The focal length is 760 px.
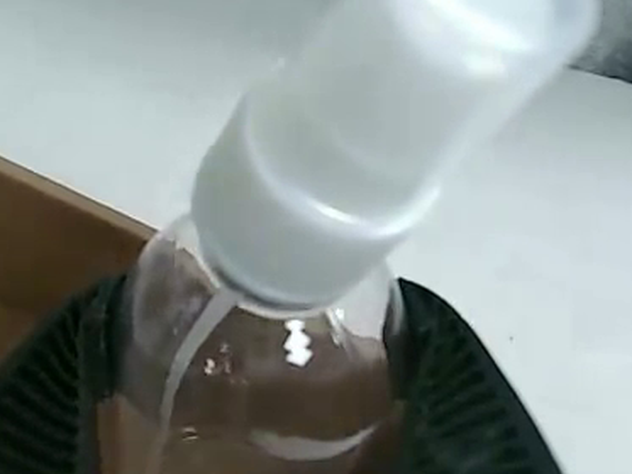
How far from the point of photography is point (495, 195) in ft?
0.868

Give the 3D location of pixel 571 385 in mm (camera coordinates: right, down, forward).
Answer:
(71, 41, 219)

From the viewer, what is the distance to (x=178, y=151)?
9.96 inches

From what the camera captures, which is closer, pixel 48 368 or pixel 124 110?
pixel 48 368

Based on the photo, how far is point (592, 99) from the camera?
309 mm

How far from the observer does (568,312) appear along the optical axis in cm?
23.6

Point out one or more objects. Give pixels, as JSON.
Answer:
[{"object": "clear bottle", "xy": [268, 415]}]

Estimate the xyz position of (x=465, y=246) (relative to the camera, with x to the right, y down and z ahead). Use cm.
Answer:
(4.7, 0.3, 24.7)

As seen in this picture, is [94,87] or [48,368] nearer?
[48,368]

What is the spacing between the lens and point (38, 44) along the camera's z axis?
0.900 feet

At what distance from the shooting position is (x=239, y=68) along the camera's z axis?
0.286 m

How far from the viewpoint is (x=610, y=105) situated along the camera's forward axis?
30.8 centimetres

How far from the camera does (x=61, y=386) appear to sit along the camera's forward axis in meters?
0.105

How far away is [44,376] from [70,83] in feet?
0.594

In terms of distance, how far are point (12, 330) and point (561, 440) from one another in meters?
0.148

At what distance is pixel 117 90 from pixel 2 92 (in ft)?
0.127

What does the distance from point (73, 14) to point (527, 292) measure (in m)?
0.195
